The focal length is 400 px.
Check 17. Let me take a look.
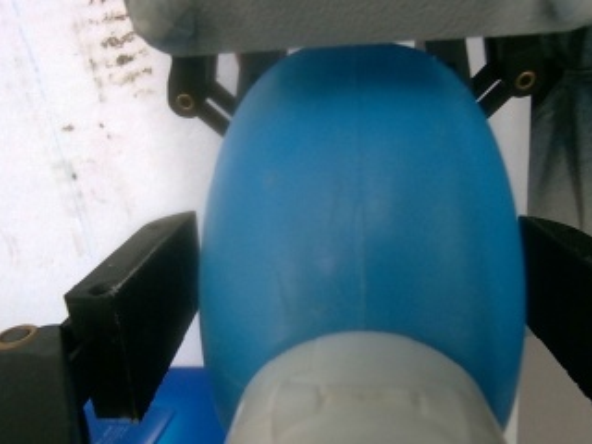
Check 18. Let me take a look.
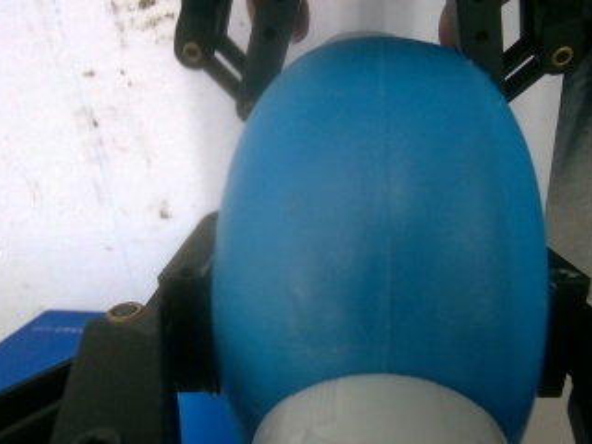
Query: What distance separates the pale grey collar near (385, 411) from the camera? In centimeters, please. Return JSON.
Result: {"estimate_cm": 5.5}
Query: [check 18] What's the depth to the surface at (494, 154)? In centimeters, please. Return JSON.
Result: {"estimate_cm": 6.6}
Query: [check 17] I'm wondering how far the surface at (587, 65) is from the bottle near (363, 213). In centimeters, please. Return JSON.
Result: {"estimate_cm": 38.4}
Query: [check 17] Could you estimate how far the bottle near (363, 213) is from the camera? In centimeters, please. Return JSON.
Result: {"estimate_cm": 6.8}
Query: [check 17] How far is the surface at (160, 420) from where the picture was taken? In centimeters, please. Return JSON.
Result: {"estimate_cm": 25.9}
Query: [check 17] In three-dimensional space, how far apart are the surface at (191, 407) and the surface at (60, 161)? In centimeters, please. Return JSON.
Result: {"estimate_cm": 18.7}
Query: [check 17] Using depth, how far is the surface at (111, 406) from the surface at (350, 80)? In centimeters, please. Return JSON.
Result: {"estimate_cm": 7.5}
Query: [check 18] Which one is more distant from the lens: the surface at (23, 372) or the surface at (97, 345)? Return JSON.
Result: {"estimate": "surface at (23, 372)"}
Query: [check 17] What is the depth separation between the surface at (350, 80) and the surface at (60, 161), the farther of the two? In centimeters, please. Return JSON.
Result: {"estimate_cm": 20.3}
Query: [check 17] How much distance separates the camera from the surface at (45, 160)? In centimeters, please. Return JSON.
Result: {"estimate_cm": 27.8}
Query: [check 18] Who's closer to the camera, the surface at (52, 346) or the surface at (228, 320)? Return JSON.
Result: {"estimate": "surface at (228, 320)"}
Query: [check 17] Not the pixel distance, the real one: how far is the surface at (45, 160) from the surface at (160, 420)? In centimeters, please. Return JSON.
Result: {"estimate_cm": 18.9}
